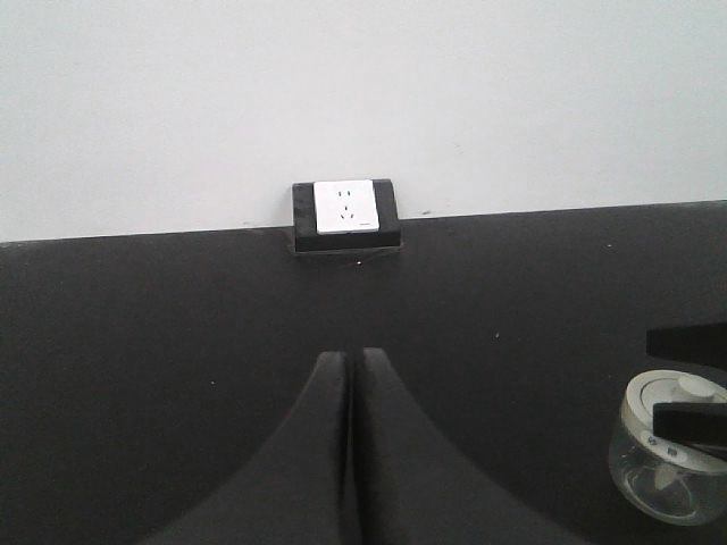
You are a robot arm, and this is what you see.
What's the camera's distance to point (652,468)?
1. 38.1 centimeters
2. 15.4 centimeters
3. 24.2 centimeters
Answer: 1
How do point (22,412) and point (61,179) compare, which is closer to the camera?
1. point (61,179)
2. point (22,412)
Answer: 2
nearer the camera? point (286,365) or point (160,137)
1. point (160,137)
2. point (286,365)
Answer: 2
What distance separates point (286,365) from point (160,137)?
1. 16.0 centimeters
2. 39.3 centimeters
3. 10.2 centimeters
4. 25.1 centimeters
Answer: 2
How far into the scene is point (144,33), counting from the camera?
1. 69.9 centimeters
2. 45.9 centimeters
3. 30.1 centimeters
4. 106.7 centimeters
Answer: 1
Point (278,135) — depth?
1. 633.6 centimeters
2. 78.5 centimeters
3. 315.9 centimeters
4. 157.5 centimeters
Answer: 2
